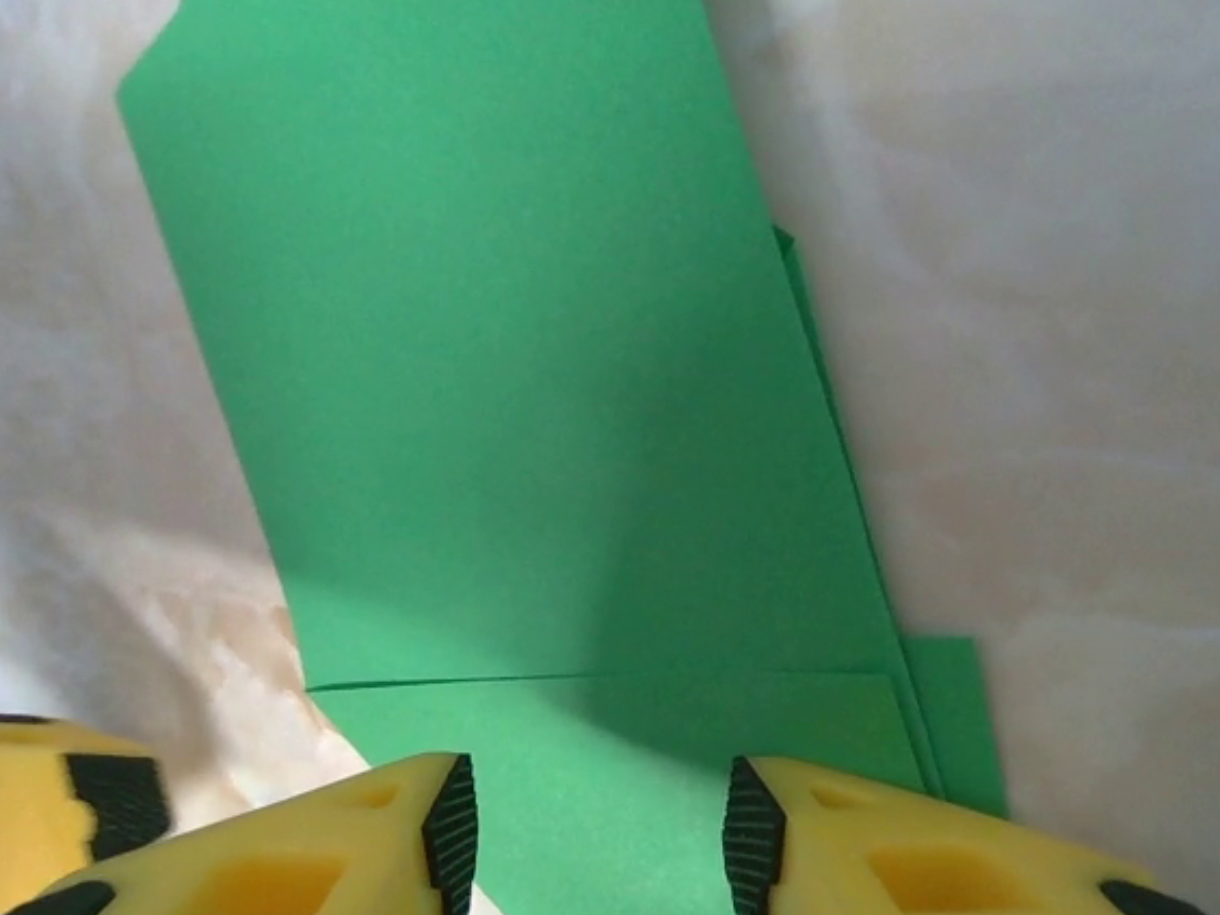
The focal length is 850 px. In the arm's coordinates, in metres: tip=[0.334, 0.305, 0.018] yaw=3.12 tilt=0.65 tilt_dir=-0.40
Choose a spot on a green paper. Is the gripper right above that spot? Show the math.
Green paper: at (494, 377)
Where the gripper would land: (652, 757)
Error right in the picture ~ -0.021 m
Error up in the picture ~ 0.044 m
Picture right, in the arm's axes = (cos(yaw), sin(yaw)) = (cos(3.12), sin(3.12)) = (-1.000, 0.022)
Picture up, in the arm's axes = (-sin(yaw), cos(yaw)) = (-0.022, -1.000)
Move = error right * picture right + error up * picture up = -0.021 * (-1.000, 0.022) + 0.044 * (-0.022, -1.000) = (0.020, -0.044) m
Goal = tip + move = (0.334, 0.305) + (0.020, -0.044) = (0.354, 0.261) m
Length of the move = sqrt(0.020**2 + (-0.044)**2) = 0.048 m
Lined up (within 0.02 m)? 0.048 >= 0.02, so no
